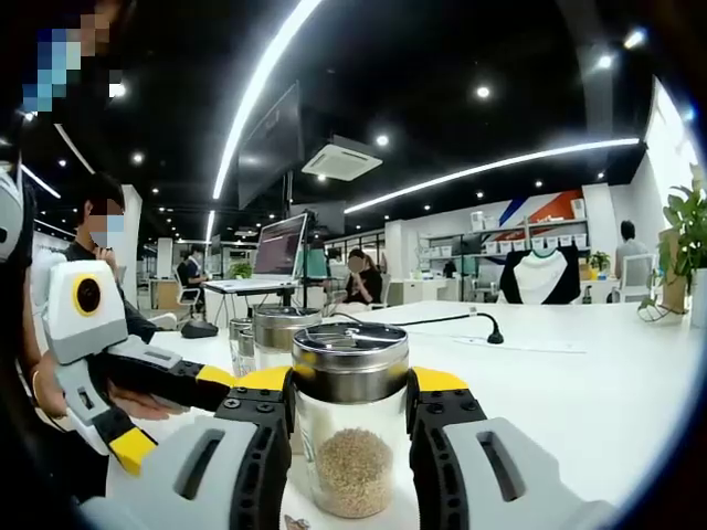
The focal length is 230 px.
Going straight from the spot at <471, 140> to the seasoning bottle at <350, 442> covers 3.916 m.
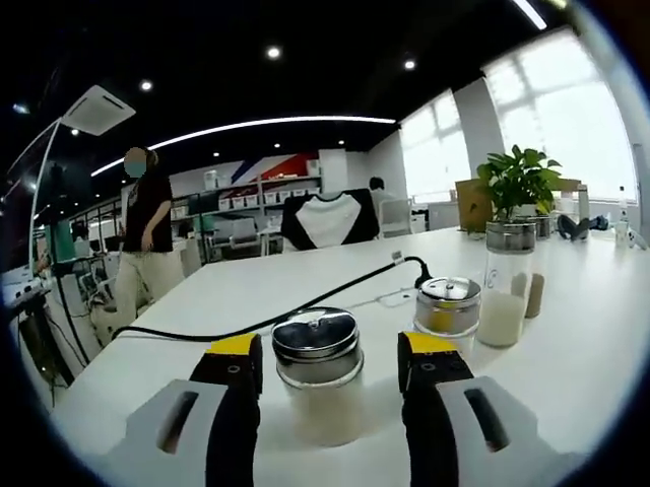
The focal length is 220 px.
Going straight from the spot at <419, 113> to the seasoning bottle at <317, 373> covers 4.132 m.
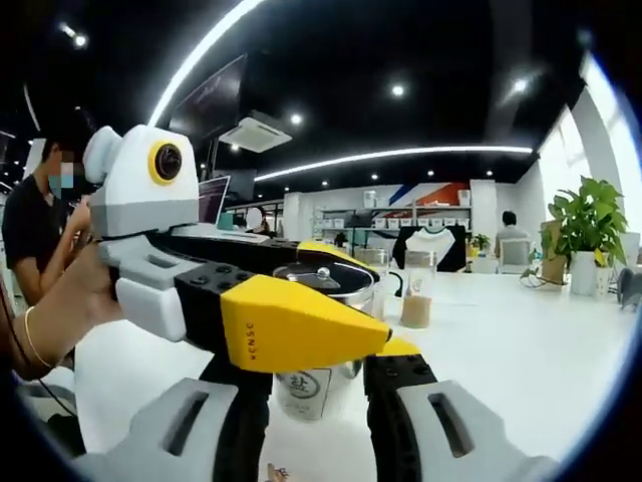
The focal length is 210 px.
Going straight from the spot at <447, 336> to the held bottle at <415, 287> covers 0.095 m.
